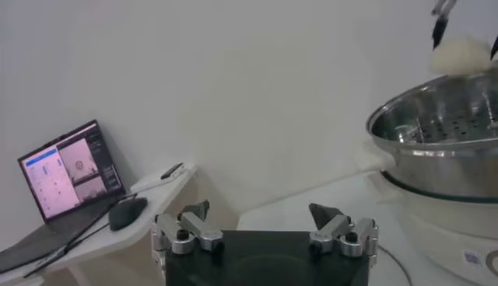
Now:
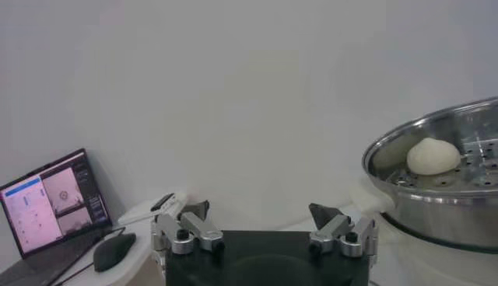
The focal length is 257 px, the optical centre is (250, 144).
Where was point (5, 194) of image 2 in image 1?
[25, 164]
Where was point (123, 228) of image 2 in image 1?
[135, 194]
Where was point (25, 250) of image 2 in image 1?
[47, 216]
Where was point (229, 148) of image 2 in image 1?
[236, 118]
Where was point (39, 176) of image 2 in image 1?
[55, 146]
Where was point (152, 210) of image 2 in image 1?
[162, 178]
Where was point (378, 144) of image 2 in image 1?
[384, 108]
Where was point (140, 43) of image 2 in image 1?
[146, 13]
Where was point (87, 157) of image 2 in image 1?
[99, 128]
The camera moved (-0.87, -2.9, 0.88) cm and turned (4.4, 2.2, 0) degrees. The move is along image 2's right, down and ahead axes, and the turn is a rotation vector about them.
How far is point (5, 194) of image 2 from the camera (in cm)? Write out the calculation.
Match in image 1: (25, 164)
Lens distortion: small
Corrected for the turn = (25, 164) rotated by (-4.4, -2.2, 0) degrees = (5, 185)
Shift in y = 185 − 194 = -9 px, too small to triangulate
Estimated depth ≈ 82.2 cm
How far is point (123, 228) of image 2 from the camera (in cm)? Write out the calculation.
Match in image 1: (135, 194)
Lens distortion: small
Corrected for the turn = (135, 194) rotated by (-4.4, -2.2, 0) degrees = (121, 216)
Shift in y = 216 − 228 = -12 px
Pixels from centre = 216 − 144 = 72 px
Depth = (focal length × move down − pixels from centre × move ahead) / shift = (257 × (-2.9) − 72 × 0.88) / (-12) = (-745.3 − 63.36) / (-12) = -808.66 / (-12) = 67.4 cm
